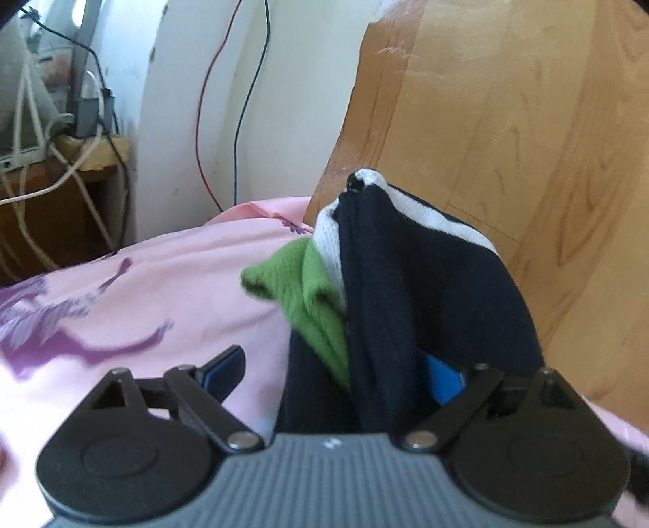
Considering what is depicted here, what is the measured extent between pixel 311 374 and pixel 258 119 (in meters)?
0.365

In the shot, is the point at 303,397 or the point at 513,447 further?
the point at 303,397

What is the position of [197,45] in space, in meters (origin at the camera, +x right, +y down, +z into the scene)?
(-0.174, -0.301, 0.276)

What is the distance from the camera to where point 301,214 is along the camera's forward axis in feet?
1.205

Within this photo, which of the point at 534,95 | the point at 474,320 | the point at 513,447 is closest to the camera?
the point at 513,447

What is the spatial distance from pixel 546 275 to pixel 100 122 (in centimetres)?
53.3

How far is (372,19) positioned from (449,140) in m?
0.175

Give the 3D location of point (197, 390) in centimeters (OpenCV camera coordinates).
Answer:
(-3.9, 3.3, 7.8)

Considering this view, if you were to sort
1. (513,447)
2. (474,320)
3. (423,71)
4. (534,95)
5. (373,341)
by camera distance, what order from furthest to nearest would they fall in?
1. (423,71)
2. (534,95)
3. (474,320)
4. (373,341)
5. (513,447)

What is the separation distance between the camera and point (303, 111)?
0.339 meters

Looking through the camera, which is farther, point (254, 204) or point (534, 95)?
point (254, 204)

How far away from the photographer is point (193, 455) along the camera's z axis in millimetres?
50

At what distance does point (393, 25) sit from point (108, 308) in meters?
0.378

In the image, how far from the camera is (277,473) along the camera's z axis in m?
0.049

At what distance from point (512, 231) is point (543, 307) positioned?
9.0 centimetres

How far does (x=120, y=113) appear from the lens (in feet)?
0.946

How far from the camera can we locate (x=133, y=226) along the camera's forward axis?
1.172 ft

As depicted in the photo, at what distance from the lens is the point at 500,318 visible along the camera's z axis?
5.94 inches

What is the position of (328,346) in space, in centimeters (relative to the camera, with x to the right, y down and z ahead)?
(-0.1, 3.3, 14.4)

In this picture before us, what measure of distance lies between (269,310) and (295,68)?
31.0cm

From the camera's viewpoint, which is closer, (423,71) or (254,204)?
(423,71)

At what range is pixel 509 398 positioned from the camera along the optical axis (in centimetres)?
8.0

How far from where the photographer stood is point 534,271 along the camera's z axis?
10.42 inches
